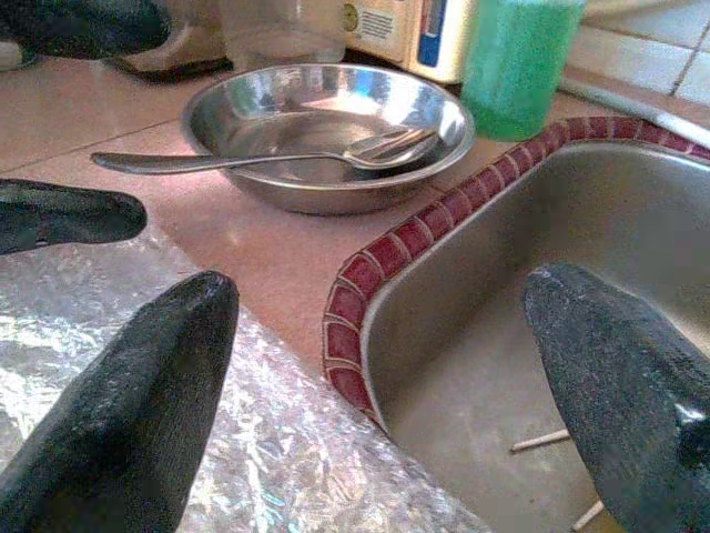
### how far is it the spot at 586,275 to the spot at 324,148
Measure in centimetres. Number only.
22.1

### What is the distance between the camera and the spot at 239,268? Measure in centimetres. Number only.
20.0

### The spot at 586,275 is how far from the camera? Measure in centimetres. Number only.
8.8

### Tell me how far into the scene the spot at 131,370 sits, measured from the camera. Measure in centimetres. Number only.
6.3

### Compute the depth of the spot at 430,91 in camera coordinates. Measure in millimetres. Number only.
280

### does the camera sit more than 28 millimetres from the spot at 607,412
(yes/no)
yes

